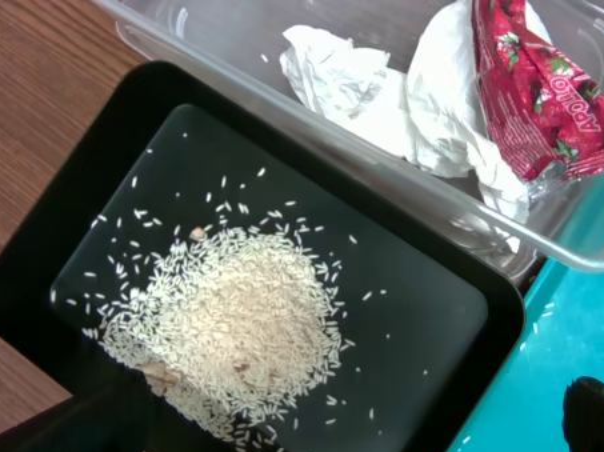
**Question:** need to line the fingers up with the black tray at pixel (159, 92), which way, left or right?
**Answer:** left

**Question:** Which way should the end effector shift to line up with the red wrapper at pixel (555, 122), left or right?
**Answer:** right

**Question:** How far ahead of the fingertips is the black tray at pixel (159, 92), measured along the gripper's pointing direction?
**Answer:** 21.8 centimeters

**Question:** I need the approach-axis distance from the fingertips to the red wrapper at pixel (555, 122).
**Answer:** 14.3 centimeters

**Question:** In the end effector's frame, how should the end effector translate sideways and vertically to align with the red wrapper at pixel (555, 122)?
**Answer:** 9.5 centimeters to the right, 3.2 centimeters up

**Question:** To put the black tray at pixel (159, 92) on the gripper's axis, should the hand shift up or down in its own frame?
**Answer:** up

